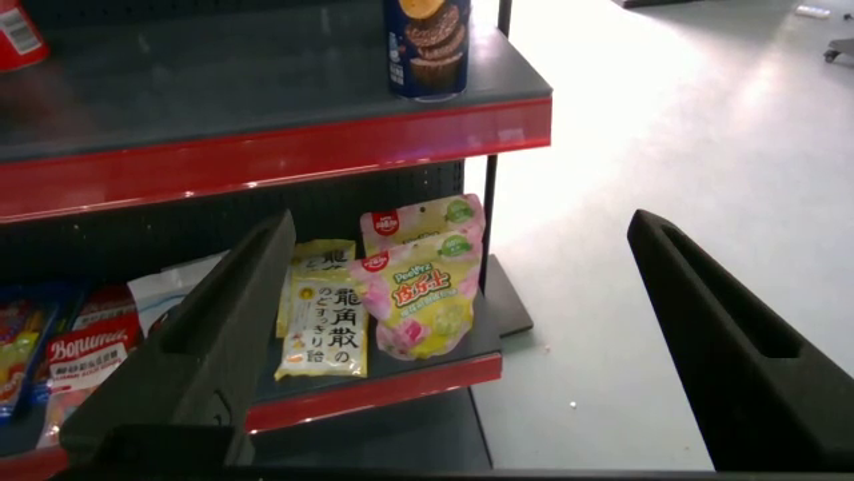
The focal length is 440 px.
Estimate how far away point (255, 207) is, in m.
0.783
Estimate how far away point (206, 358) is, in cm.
7.5
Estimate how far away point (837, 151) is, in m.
2.034
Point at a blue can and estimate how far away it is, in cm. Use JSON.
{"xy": [427, 48], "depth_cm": 32.8}
